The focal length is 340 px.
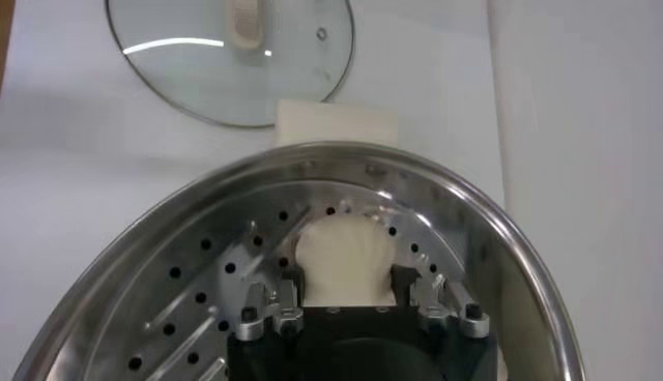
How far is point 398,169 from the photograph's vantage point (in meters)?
0.204

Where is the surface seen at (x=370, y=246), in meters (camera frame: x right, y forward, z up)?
(0.025, 0.241, -0.035)

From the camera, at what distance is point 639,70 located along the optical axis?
23.86 inches

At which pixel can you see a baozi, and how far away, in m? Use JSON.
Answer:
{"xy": [346, 261], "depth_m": 0.238}

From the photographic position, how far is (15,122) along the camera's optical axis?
328 millimetres

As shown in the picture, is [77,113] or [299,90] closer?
[77,113]

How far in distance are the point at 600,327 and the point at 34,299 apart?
0.701m

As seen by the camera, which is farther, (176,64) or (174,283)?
(176,64)

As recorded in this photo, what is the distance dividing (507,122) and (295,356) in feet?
1.635

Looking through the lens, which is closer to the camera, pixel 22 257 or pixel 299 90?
pixel 22 257

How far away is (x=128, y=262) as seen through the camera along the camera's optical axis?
158 mm

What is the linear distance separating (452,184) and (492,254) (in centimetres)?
7.1

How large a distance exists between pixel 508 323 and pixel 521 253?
0.063m

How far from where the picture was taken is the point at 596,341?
0.493 meters

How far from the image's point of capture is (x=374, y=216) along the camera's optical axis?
26.6cm

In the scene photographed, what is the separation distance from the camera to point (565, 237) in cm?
50.5

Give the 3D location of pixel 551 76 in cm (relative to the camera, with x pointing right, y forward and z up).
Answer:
(35.2, 54.7, 19.5)

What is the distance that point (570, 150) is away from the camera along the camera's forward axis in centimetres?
53.4
